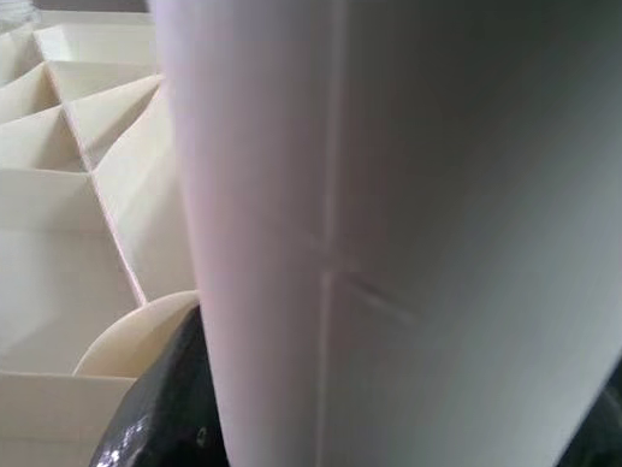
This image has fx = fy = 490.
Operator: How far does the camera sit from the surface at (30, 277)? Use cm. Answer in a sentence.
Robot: The z-distance from the camera to the surface at (30, 277) is 20.7 cm.
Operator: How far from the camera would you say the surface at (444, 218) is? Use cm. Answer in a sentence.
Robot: The surface at (444, 218) lies at roughly 4.4 cm from the camera.
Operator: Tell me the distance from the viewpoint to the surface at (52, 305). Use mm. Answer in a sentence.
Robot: Along the camera's viewing axis, the surface at (52, 305) is 192 mm out.
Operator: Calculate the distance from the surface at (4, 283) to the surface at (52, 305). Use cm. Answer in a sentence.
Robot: A string stretched from the surface at (4, 283) to the surface at (52, 305) would measure 3.0 cm.
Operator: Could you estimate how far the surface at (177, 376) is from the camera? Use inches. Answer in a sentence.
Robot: Seen from the camera, the surface at (177, 376) lies at a depth of 2.4 in.
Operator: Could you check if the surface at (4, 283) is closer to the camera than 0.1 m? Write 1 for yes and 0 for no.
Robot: 0
